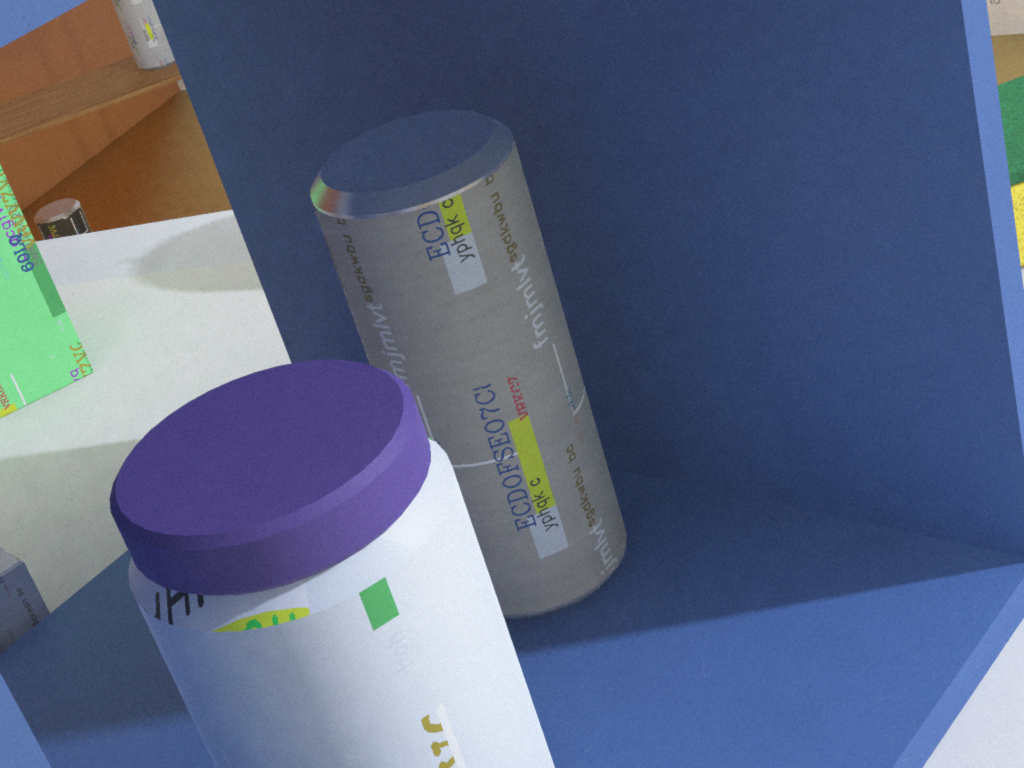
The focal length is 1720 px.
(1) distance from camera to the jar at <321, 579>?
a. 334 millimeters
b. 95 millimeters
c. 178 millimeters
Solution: a.
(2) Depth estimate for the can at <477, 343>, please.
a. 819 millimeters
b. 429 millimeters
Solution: b.
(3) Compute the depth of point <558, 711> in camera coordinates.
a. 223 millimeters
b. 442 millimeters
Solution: b.
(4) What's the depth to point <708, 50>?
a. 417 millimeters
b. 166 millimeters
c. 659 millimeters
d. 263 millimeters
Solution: a.
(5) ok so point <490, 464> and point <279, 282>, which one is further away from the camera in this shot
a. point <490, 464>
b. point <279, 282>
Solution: b.
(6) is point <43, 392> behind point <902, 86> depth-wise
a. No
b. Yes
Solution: b.
